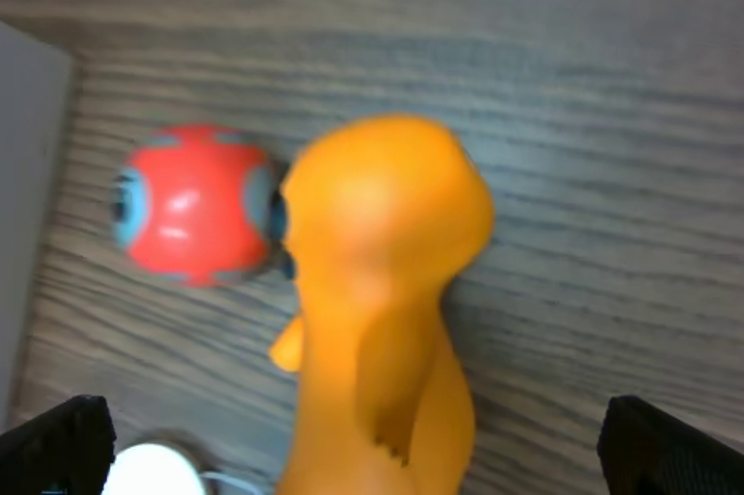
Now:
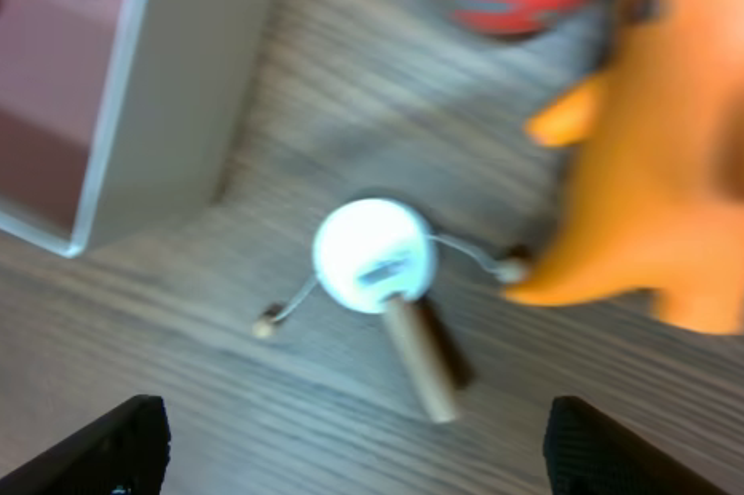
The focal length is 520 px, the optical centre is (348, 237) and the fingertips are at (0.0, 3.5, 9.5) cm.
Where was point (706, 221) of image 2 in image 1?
[370, 464]
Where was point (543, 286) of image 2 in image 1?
out of view
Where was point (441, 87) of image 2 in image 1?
[193, 323]
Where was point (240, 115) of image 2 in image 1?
[16, 372]
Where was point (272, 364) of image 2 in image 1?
out of view
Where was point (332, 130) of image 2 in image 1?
[104, 375]
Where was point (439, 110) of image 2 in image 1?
[197, 345]
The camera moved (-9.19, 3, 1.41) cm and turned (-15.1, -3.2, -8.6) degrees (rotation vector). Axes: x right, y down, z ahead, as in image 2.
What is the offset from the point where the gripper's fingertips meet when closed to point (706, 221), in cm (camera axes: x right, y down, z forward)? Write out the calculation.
Match in image 1: (370, 464)
Lens distortion: small
With the camera's turn undone = (370, 464) rotated by (15.1, 3.2, 8.6) degrees = (375, 318)
Parallax in x = 375 - 706 = -331 px
Pixels from centre = 375 - 348 = 27 px
Depth = (focal length · move right - pixels from centre · move ahead) / parallax = (520 · (-9.19) - 27 · 1.41) / (-331) = (-4778.8 - 38.07) / (-331) = -4816.87 / (-331) = 14.6 cm
Right of the camera ≈ 10.2 cm
Down from the camera ≈ -0.5 cm
From the fingertips = (right, down, depth) - fingertips = (10.2, -0.5, 14.6) - (0.0, 3.5, 9.5) = (10.2, -4.0, 5.1) cm
Would closing now pinch that exact spot? no
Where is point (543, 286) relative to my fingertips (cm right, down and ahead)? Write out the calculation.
Match in image 1: out of view, so can't triangulate
Depth by eye ≈ 17.0 cm
Right of the camera = (x - centre x) · depth / focal length = (543 - 348) · 17.0 / 520 = 6.4 cm
Down from the camera = (y - centre y) · depth / focal length = (286 - 237) · 17.0 / 520 = 1.6 cm
From the fingertips = (right, down, depth) - fingertips = (6.4, 1.6, 17.0) - (0.0, 3.5, 9.5) = (6.4, -1.9, 7.5) cm
Would closing now pinch that exact spot? no
